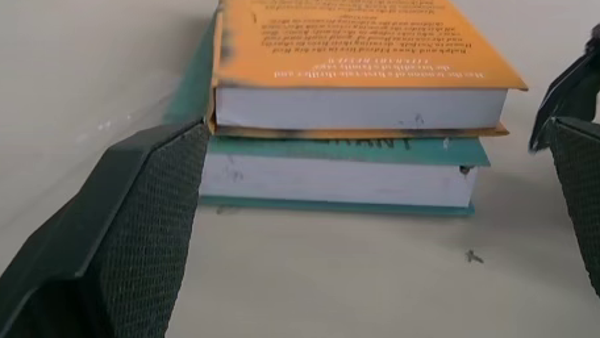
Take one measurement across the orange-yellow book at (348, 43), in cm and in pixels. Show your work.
Actual size ≈ 15.4 cm
Endpoints: (214, 40), (493, 48)
Size in the image = √((493 - 214)² + (48 - 40)²) = 279 px
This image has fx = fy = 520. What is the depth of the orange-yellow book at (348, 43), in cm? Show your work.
Distance from the camera = focal length × actual size / size in the image = 520 × 15.4 / 279 = 28.7 cm
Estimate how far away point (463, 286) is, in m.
0.214
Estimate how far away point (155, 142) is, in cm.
8.0
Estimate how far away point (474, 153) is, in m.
0.255
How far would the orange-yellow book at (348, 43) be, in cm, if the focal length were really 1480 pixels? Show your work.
Distance from the camera = focal length × actual size / size in the image = 1480 × 15.4 / 279 = 81.7 cm
